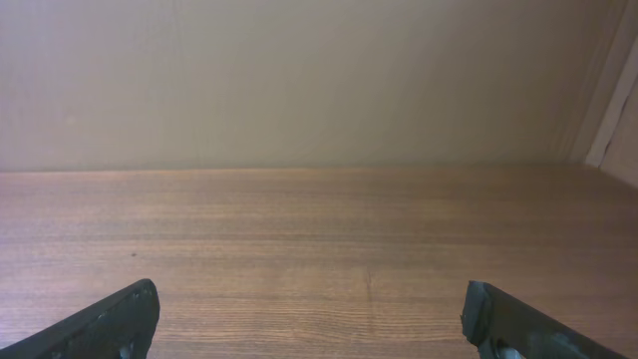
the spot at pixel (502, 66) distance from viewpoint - 0.566 meters
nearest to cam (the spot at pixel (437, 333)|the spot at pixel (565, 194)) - The spot at pixel (437, 333)
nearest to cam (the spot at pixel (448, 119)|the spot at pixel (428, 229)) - The spot at pixel (428, 229)
